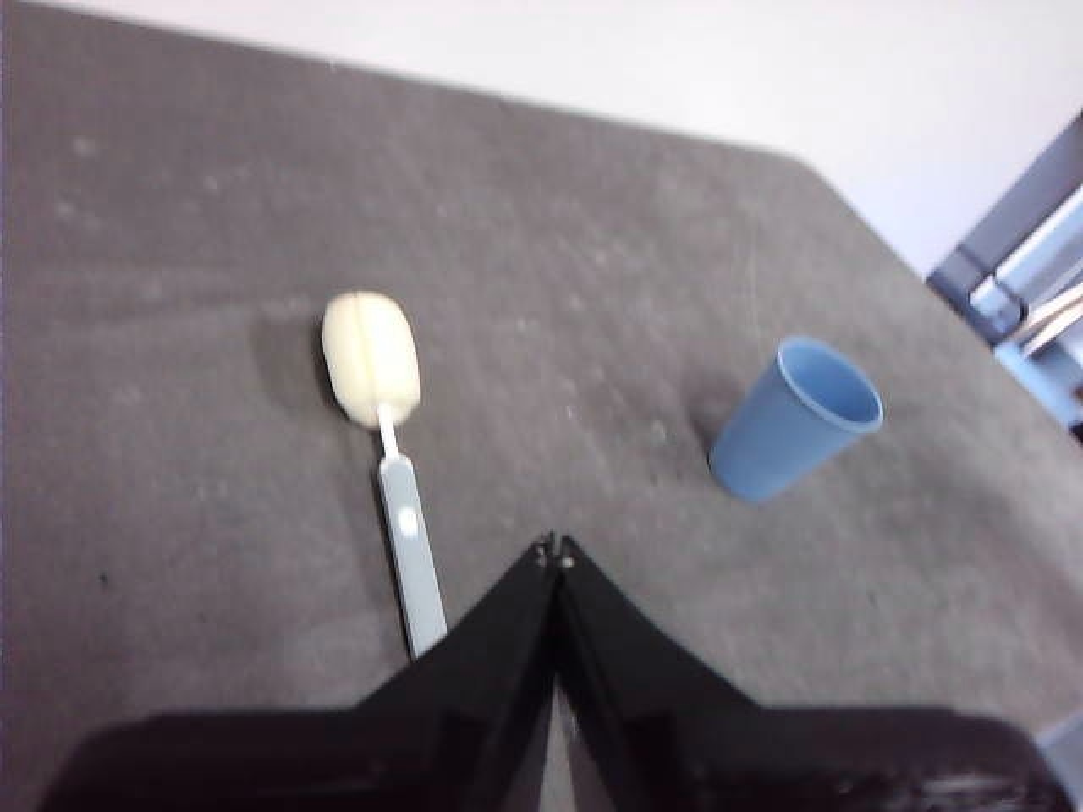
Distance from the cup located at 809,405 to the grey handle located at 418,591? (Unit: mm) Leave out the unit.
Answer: 265
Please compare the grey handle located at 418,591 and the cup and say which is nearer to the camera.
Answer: grey handle
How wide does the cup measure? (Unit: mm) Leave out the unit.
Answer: 67
